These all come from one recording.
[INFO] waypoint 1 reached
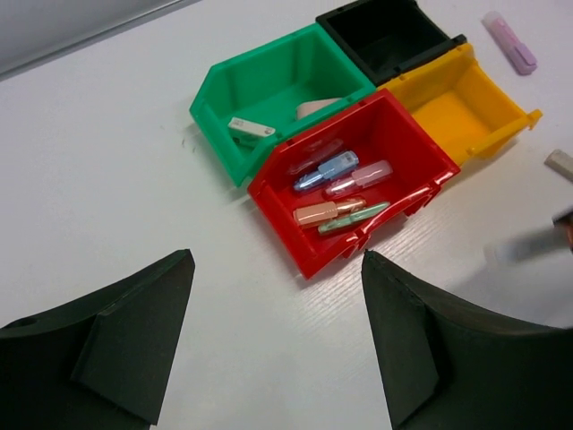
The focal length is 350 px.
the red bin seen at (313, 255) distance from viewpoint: 34.0 centimetres
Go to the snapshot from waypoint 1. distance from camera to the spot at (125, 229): 39.0 centimetres
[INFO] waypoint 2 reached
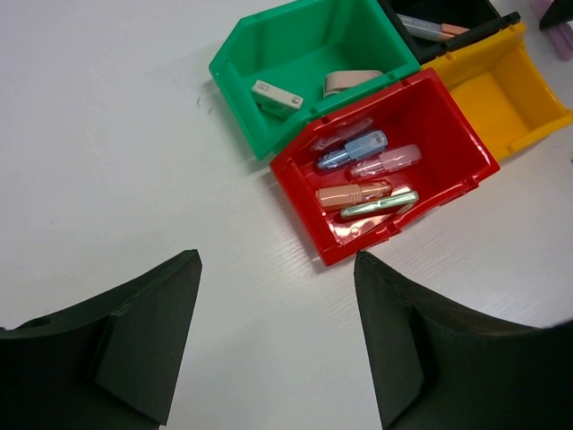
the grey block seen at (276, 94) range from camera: 37.1 centimetres
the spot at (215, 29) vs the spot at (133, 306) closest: the spot at (133, 306)
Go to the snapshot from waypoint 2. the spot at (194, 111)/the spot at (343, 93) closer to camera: the spot at (343, 93)
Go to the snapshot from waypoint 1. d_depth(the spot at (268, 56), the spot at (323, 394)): 7.2 centimetres
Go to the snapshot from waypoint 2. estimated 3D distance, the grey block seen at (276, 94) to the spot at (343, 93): 7.9 centimetres
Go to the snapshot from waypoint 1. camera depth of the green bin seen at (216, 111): 43.1 centimetres
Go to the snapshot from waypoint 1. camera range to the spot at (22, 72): 47.9 centimetres
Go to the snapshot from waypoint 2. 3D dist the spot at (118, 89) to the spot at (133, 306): 37.2 centimetres
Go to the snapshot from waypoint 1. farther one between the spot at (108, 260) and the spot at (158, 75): the spot at (158, 75)
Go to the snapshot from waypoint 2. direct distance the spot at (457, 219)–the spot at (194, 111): 32.0 centimetres
